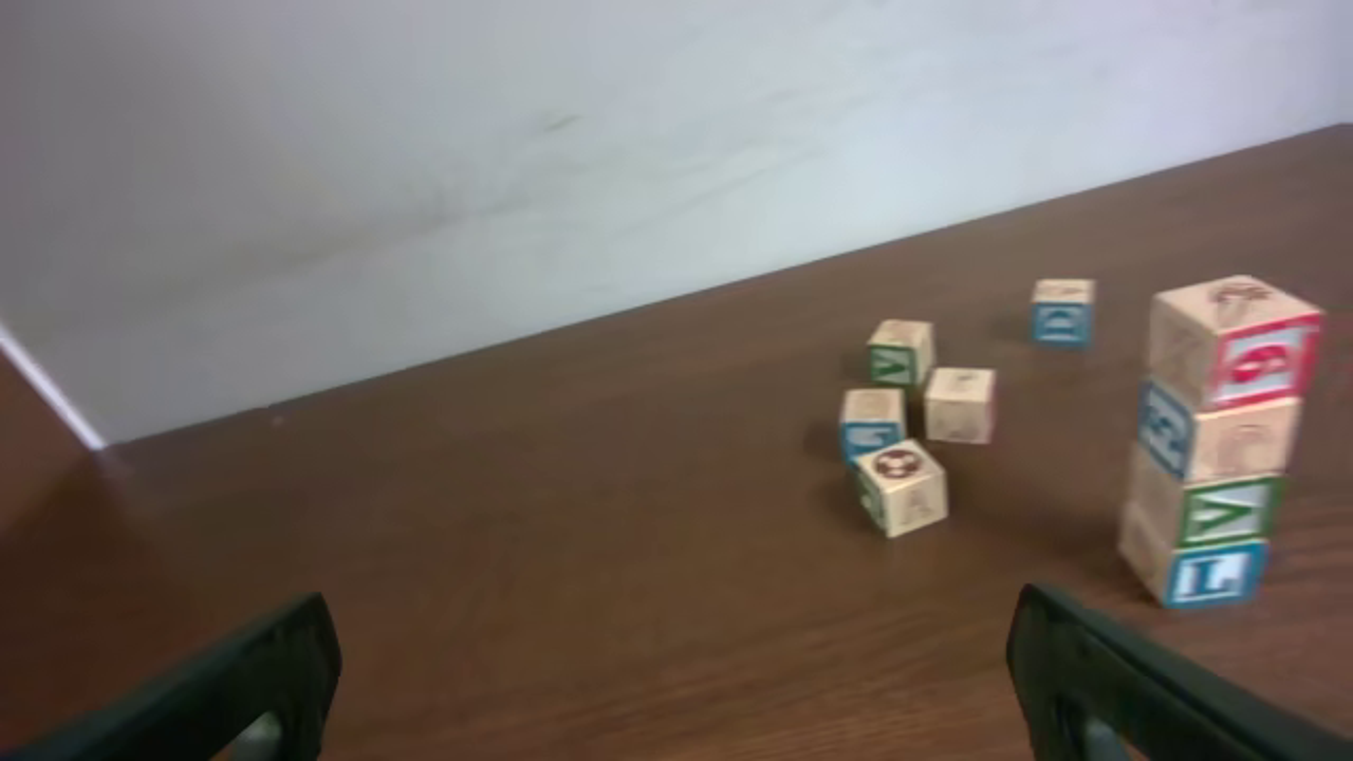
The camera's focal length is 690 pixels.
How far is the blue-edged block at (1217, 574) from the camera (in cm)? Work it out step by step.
Real size ≈ 3.3 cm
Edge pixels: (1167, 581), (1263, 569)
Size in the image = √((1263 - 1167)² + (581 - 569)²) = 97 px
Distance from the camera = focal length · real size / size in the image = 690 · 3.3 / 97 = 23.5 cm
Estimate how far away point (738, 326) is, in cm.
55.2
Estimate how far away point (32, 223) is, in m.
0.56
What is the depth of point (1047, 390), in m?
0.39
